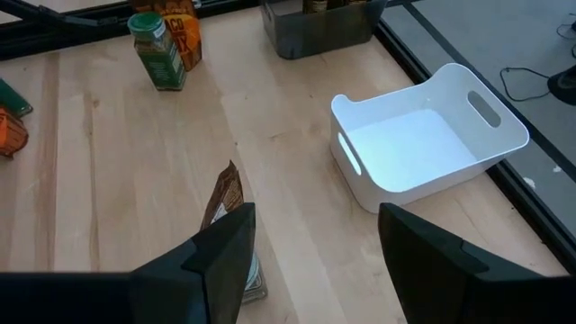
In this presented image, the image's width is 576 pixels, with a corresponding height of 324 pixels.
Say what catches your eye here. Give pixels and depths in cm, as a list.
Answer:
- brown-orange packet (226, 198): 25.6 cm

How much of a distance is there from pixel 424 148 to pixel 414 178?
2.02 inches

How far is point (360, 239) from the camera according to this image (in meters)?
0.340

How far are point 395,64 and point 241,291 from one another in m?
0.492

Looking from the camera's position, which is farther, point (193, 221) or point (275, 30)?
point (275, 30)

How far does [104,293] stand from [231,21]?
59.3 cm

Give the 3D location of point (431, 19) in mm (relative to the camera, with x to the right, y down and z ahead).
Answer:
(952, -962, 1939)

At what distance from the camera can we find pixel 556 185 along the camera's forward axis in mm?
1306

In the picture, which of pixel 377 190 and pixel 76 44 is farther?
pixel 76 44

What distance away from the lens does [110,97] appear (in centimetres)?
44.9

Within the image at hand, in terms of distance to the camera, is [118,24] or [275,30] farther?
[118,24]

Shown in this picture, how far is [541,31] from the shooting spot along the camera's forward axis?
6.168 feet

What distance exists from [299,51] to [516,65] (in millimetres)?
1860

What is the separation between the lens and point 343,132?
325mm

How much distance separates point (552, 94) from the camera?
1595mm

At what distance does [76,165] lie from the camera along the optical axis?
38.7cm

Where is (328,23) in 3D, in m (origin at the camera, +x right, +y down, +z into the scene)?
(0.061, -0.216, 0.451)

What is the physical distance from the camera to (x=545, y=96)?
158.7cm
